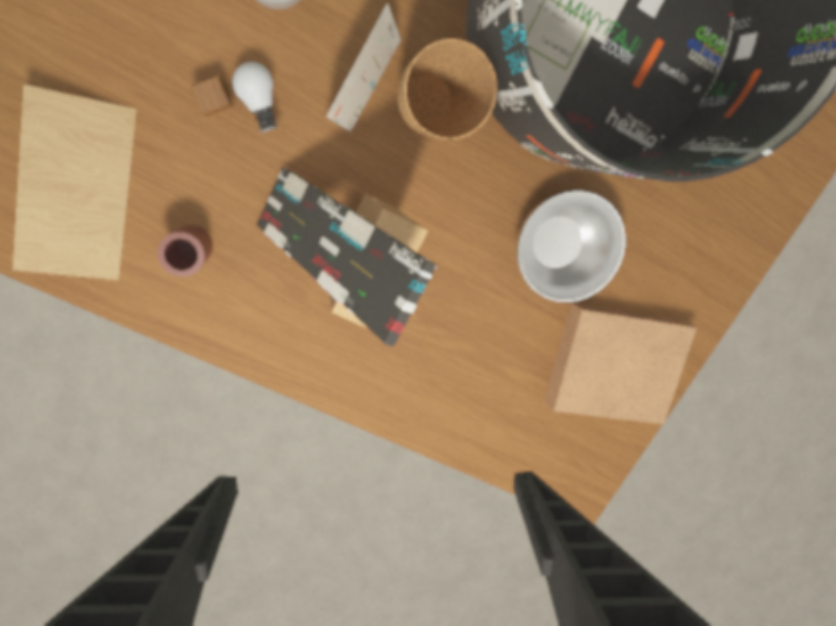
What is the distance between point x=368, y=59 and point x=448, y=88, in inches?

3.4

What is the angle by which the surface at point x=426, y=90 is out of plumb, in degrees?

90

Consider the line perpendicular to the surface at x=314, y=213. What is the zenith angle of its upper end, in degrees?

62

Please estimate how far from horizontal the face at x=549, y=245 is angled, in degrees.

0

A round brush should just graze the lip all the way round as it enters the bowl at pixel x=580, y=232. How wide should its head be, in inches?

3.6

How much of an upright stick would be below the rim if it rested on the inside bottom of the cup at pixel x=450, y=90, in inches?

3.3

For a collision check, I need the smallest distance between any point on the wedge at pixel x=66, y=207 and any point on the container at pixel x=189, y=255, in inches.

1.5

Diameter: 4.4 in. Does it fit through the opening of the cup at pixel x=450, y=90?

No

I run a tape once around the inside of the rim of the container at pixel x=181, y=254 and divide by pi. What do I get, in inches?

1.0

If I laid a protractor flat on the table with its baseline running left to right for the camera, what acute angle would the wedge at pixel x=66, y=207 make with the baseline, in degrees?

77

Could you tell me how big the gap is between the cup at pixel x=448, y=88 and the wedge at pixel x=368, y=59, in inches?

0.8

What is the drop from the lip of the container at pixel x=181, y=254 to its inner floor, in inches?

1.6

